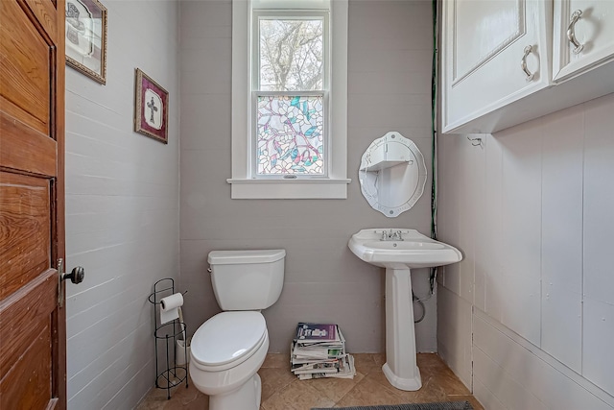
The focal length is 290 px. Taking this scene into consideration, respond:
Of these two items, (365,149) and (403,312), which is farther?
(365,149)

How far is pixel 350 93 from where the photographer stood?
192 centimetres

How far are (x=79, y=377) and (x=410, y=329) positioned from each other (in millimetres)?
1535

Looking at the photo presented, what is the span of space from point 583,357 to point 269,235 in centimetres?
154

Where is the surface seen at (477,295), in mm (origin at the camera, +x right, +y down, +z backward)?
(901, 477, -1523)

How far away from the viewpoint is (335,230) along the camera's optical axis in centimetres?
193

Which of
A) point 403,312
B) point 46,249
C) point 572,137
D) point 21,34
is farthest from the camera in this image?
point 403,312

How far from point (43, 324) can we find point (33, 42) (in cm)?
67

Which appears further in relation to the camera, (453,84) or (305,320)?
(305,320)

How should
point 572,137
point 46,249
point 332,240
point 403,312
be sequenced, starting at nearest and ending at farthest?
point 46,249 → point 572,137 → point 403,312 → point 332,240

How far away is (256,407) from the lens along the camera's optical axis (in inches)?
55.2

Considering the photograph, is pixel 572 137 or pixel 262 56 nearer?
pixel 572 137

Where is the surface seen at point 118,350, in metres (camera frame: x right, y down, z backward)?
(-0.87, 0.67, -1.33)

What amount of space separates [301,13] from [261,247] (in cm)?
160

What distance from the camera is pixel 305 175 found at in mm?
1986

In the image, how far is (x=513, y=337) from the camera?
4.20ft

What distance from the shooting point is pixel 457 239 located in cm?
171

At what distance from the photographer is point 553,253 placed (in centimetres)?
108

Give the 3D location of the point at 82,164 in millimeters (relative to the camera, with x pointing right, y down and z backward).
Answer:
(-868, -156, -1116)

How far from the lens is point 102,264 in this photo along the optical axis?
48.0 inches

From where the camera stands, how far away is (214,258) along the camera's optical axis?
5.53 ft

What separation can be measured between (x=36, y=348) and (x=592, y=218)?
5.29 feet

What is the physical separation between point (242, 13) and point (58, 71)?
1435mm
